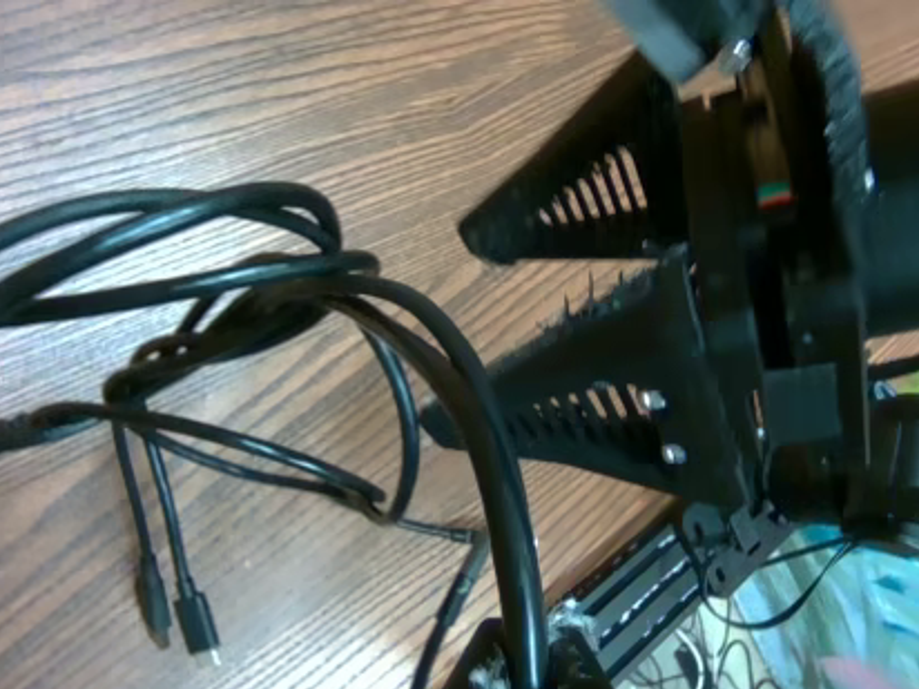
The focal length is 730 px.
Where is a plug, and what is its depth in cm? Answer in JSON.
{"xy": [190, 605], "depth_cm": 33.6}
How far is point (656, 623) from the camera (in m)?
0.459
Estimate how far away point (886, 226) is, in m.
0.144
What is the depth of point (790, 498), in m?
0.453
